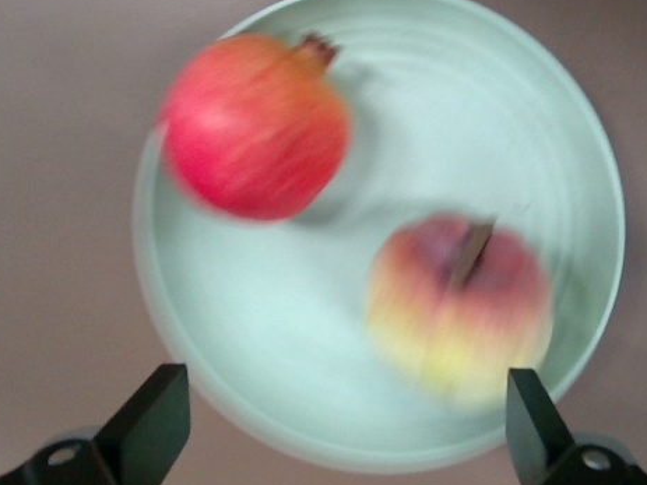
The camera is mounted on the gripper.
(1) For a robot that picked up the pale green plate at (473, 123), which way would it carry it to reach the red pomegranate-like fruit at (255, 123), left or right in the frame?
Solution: Left
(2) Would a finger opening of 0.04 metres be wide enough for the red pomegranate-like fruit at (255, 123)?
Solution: No
